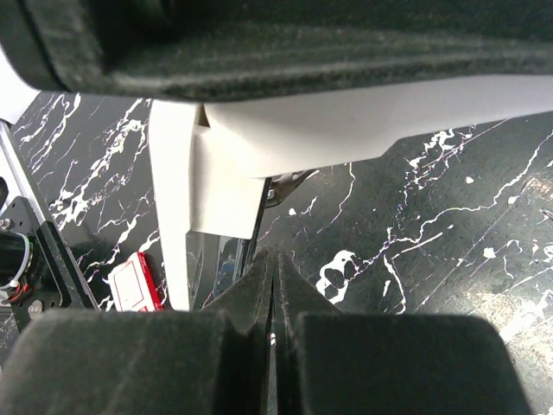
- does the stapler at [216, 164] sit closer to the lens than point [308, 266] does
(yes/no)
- Yes.
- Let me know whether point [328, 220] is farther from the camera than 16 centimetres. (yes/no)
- Yes.
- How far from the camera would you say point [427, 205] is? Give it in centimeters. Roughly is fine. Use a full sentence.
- The estimated depth of point [427, 205] from the camera is 23 centimetres.
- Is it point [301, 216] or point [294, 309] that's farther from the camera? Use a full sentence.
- Of point [301, 216] and point [294, 309], the camera is farther from point [301, 216].
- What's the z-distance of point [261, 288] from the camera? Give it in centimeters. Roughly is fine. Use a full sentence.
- The distance between the lens and point [261, 288] is 10 centimetres.
